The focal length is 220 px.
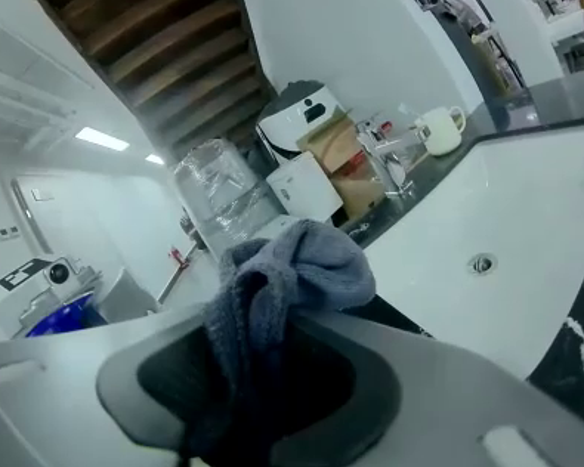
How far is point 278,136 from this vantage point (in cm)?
133.5

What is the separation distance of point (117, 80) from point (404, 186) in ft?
6.210

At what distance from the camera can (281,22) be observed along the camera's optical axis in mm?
1121

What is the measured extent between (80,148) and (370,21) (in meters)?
3.548

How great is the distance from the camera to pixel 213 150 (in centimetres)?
127.4

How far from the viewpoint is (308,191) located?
3.481 ft

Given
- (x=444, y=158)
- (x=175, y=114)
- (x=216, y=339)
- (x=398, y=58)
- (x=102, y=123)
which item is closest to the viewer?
(x=216, y=339)

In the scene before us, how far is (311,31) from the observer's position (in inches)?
40.62

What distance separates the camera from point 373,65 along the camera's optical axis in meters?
0.944

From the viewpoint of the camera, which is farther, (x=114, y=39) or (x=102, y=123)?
(x=102, y=123)

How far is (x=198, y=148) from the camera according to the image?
1251 mm

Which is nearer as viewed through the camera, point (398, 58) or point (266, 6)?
point (398, 58)

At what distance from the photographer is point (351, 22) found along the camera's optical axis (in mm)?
818

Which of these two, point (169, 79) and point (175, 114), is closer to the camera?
point (169, 79)

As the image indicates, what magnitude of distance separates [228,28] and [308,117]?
1149 mm

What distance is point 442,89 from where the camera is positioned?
0.772m

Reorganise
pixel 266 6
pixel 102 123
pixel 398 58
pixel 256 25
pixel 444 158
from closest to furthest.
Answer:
1. pixel 444 158
2. pixel 398 58
3. pixel 266 6
4. pixel 256 25
5. pixel 102 123

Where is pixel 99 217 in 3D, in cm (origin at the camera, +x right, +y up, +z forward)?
(-236.6, 9.4, 217.1)

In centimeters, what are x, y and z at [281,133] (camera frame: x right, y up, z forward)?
(-5.5, 62.7, 131.1)

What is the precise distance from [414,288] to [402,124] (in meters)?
1.149

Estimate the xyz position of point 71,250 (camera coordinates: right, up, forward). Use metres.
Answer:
(-2.023, -0.265, 1.517)

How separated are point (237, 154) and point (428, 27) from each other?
1.243m

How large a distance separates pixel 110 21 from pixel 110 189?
260.2cm
